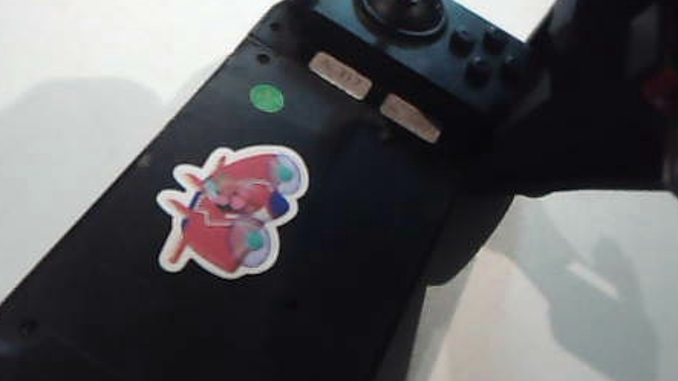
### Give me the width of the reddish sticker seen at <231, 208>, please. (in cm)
3.3 centimetres, roughly.

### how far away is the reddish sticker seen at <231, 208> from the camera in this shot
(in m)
About 0.171 metres.

